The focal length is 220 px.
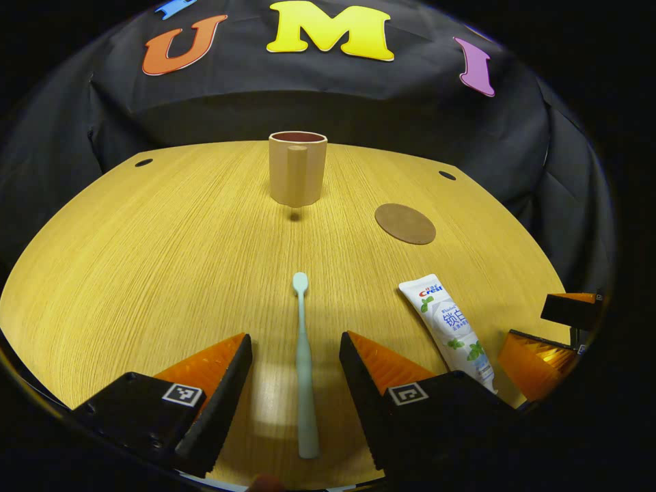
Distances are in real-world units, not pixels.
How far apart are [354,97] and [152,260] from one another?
583 millimetres

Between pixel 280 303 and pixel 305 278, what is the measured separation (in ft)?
0.109

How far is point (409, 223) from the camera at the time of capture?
287 millimetres

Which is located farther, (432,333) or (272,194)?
(272,194)

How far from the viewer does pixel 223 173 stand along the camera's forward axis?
337 millimetres

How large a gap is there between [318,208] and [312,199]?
0.017 m

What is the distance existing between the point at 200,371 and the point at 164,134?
71.4cm

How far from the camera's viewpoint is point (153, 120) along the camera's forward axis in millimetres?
383

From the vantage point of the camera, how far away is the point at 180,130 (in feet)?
1.438

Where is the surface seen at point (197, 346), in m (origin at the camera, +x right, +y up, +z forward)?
(-0.098, -0.089, 0.130)

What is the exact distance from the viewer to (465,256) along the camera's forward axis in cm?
25.3

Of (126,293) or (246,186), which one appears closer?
(126,293)

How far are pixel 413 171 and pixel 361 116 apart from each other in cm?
22.1

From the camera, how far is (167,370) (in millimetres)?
73

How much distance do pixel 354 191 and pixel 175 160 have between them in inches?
16.41

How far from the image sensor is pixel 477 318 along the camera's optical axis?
185mm

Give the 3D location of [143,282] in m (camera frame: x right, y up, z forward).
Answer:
(-0.180, -0.041, 0.156)

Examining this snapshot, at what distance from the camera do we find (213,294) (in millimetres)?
168

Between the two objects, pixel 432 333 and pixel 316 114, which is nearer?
pixel 432 333

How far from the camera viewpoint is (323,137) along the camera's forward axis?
0.252 metres

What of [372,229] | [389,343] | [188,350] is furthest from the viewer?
[372,229]

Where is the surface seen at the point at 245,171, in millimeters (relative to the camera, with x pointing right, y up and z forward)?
(-143, 153, 350)

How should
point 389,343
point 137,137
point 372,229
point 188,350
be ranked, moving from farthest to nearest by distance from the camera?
point 137,137 > point 372,229 > point 389,343 > point 188,350
